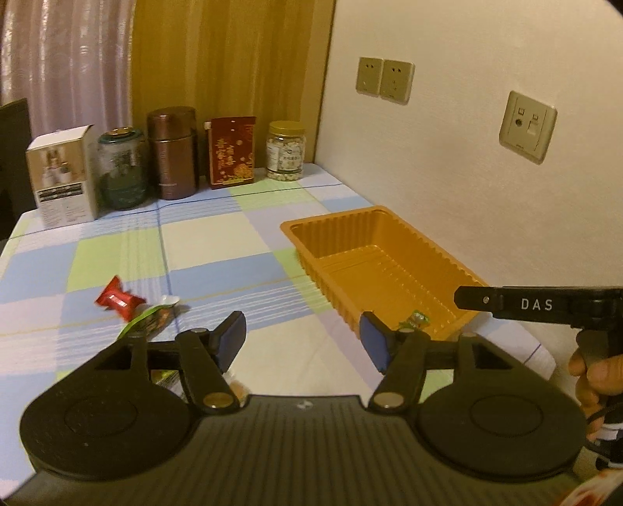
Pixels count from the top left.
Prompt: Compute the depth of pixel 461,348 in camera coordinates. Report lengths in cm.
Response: That's 8 centimetres.

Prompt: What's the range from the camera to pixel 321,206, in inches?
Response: 25 inches.

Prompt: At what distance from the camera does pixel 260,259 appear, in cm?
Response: That's 46 centimetres.

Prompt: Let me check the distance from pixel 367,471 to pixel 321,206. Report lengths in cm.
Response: 61 centimetres or so.

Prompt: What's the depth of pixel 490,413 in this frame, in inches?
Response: 2 inches.

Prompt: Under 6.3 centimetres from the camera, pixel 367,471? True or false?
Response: true

